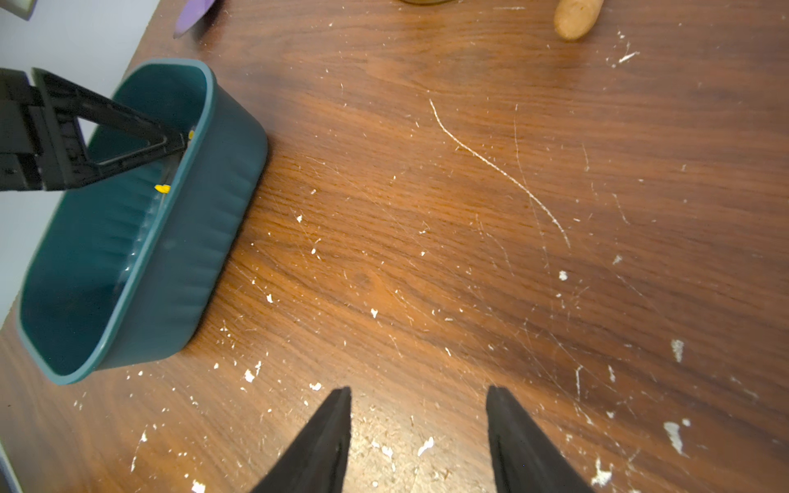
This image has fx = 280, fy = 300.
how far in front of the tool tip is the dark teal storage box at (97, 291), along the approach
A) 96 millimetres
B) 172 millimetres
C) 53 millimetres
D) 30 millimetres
B) 172 millimetres
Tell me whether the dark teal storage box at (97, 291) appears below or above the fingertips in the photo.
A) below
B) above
B) above
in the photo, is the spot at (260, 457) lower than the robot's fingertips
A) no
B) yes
B) yes
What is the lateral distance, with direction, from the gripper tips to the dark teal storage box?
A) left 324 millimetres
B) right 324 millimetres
A) left 324 millimetres
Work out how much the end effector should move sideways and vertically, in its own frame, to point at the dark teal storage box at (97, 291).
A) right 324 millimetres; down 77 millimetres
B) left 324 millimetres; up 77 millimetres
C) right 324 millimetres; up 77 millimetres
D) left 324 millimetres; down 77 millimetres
D) left 324 millimetres; down 77 millimetres
